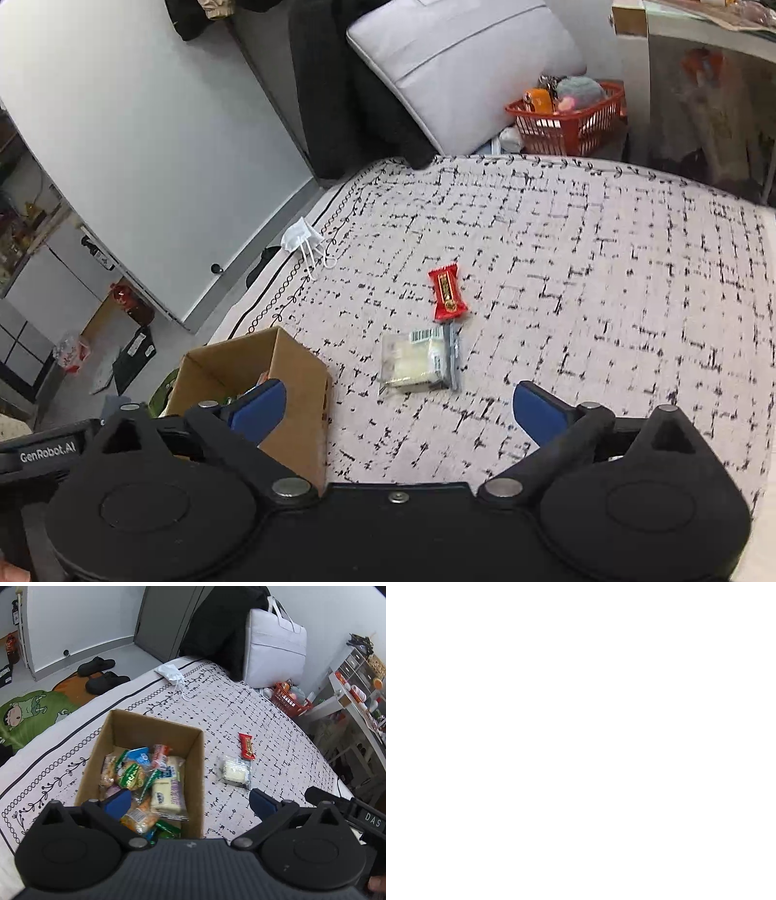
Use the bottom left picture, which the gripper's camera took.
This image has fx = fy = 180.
1. Give me the depth of the white bag at 272,649.
a: 50 centimetres
b: 24 centimetres
c: 106 centimetres
a
2. The white face mask at 169,671 is how far from the camera?
a: 159 centimetres
b: 43 centimetres
c: 83 centimetres
b
3. quick check: the red candy bar at 246,746 or the cardboard box at 195,760 closer to cam?
a: the red candy bar
b: the cardboard box
b
4. How much farther away does the surface at 68,676 sit than the surface at 42,738?
a: 43 centimetres
b: 65 centimetres
b
5. which one is more distant the surface at 211,718 or the surface at 279,670
a: the surface at 279,670
b: the surface at 211,718
a
6. What's the camera depth reading for the surface at 93,628?
a: 94 centimetres
b: 43 centimetres
c: 202 centimetres
a
7. Say how much deeper the surface at 265,751 sits than the surface at 209,829.
a: 8 centimetres
b: 15 centimetres
b
8. How far off is the red candy bar at 246,746 from the surface at 279,670?
a: 92 centimetres
b: 59 centimetres
c: 38 centimetres
c
